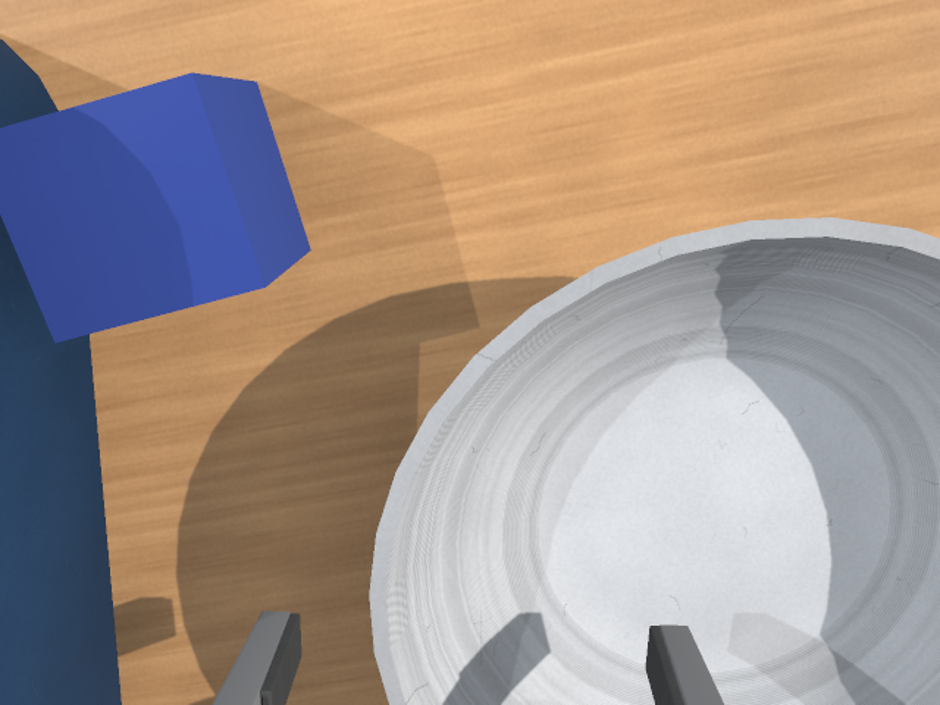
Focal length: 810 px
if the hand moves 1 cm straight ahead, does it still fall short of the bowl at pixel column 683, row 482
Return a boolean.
True
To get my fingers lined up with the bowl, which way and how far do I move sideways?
Right: 4.5 cm
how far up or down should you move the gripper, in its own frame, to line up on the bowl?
Up: 2.3 cm
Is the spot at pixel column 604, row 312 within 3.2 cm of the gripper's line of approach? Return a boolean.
False
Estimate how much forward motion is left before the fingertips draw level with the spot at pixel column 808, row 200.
Around 2.9 cm
